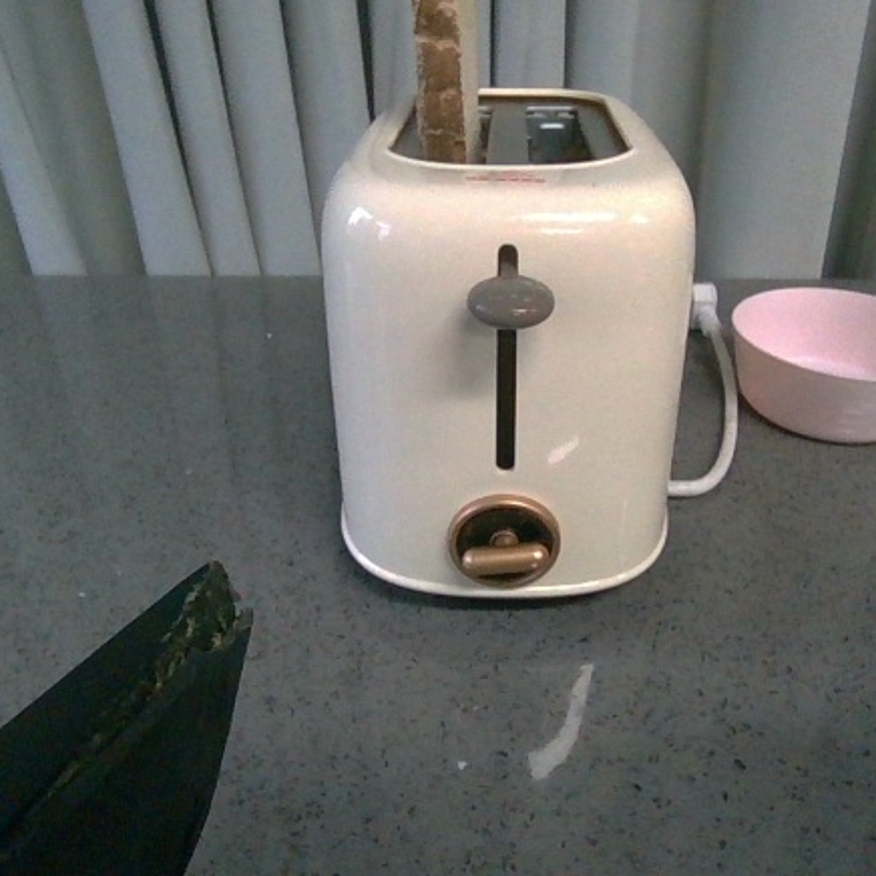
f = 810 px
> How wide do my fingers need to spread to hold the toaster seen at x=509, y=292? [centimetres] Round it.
12 centimetres
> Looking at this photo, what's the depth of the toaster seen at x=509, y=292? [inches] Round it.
9 inches
